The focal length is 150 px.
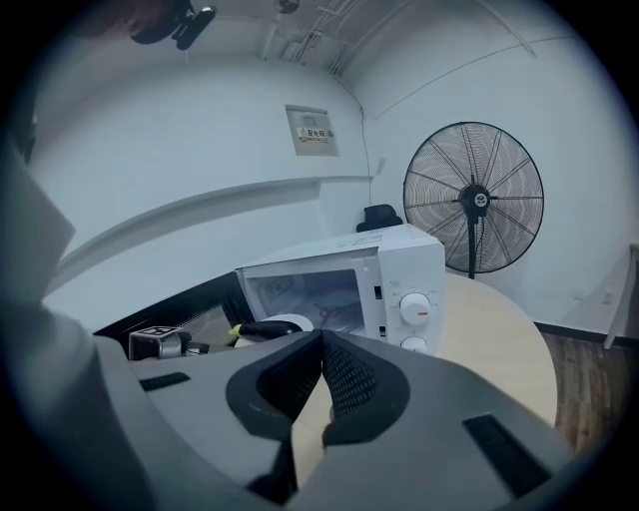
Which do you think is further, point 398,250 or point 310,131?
point 310,131

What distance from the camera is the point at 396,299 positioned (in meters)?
0.183

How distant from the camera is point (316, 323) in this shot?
0.394 meters

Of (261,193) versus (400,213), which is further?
(400,213)

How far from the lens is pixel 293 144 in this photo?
107.2 centimetres

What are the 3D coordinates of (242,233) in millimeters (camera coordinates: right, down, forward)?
(-603, -170, 1065)

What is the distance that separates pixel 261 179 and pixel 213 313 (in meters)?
0.986

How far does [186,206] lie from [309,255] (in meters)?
1.180

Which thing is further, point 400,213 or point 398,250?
point 400,213

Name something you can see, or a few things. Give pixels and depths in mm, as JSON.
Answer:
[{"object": "eggplant", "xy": [262, 327], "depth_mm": 239}, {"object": "microwave", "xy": [389, 269], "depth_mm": 178}]

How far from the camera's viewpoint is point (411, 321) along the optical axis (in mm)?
166

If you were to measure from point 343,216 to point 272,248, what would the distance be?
730 mm

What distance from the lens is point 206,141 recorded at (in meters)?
0.764

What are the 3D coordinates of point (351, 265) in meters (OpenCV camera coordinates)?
(0.047, 0.017, 0.231)

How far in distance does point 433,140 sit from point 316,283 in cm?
89.6

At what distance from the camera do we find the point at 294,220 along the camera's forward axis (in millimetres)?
1253

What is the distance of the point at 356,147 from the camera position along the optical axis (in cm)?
138.5

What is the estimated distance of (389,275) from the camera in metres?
0.180
